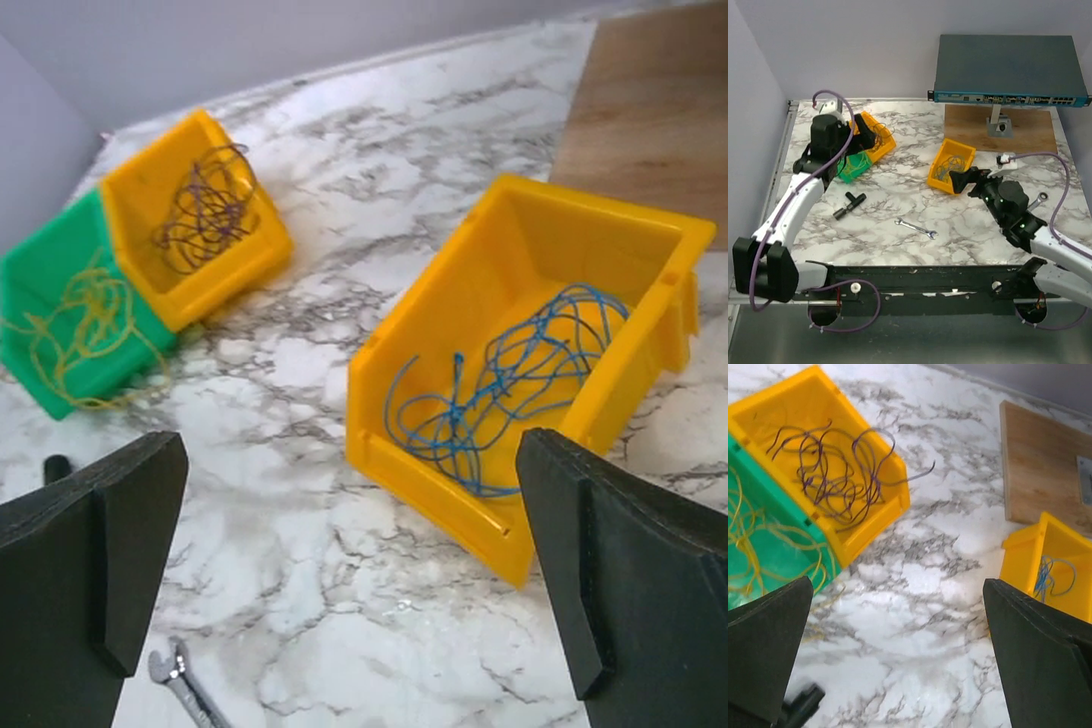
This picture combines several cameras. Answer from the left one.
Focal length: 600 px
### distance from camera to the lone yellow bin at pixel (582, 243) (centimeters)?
31.7 cm.

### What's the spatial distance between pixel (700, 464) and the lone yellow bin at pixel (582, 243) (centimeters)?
12.7 cm.

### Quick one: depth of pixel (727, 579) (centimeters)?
6.2 cm.

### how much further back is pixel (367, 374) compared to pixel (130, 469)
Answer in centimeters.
19.0 cm.

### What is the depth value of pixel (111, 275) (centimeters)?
46.2 cm.

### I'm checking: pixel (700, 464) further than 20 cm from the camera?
Yes.

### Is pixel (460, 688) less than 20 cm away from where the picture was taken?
No.

